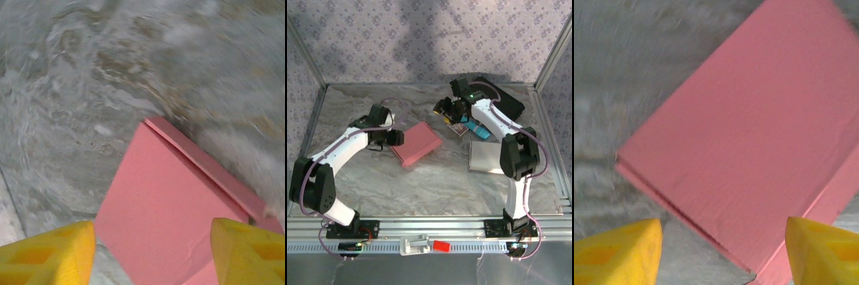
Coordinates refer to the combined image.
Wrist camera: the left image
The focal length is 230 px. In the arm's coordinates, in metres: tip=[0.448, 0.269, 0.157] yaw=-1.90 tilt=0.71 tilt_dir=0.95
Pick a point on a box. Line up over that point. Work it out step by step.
Box: at (167, 214)
Where the gripper would land: (254, 151)
Gap right in the image ≈ -0.065 m
Gap up in the image ≈ -0.067 m
Image right, in the arm's axes = (cos(yaw), sin(yaw)) = (cos(-1.90), sin(-1.90)) = (-0.323, -0.946)
Image up, in the arm's axes = (-sin(yaw), cos(yaw)) = (0.946, -0.323)
Move = gap right × image right + gap up × image up = -0.065 × (-0.323, -0.946) + (-0.067) × (0.946, -0.323) = (-0.042, 0.083) m
New position = tip + move = (0.448, 0.269) + (-0.042, 0.083) = (0.406, 0.352) m
Distance to move = √((-0.042)² + 0.083²) = 0.093 m
Lined up to begin with (within 0.02 m)? 0.093 ≥ 0.02, so no
